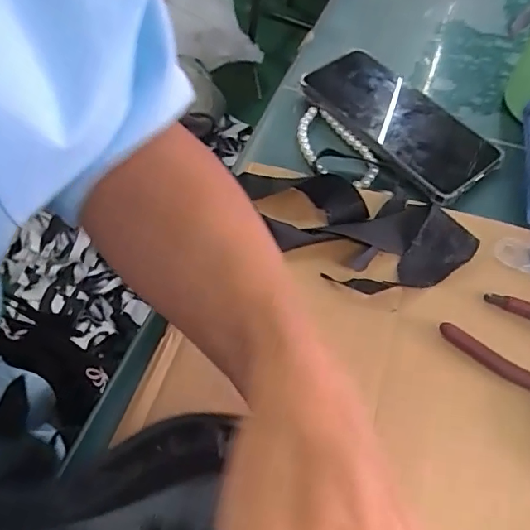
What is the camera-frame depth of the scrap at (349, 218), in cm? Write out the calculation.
Edge pixels: (238, 178), (477, 250)
Real size parallel to the image plane ~ 16.5 cm
Size in pixels = sqrt((477 - 238)**2 + (250 - 178)**2) = 250 px
Focal length ~ 490 px
Depth = focal length * real size / size in pixels = 490 * 16.5 / 250 = 32.3 cm
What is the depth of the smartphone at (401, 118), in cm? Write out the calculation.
Edge pixels: (324, 64), (476, 183)
Real size parallel to the image plane ~ 15.4 cm
Size in pixels = sqrt((476 - 324)**2 + (183 - 64)**2) = 193 px
Depth = focal length * real size / size in pixels = 490 * 15.4 / 193 = 39.1 cm
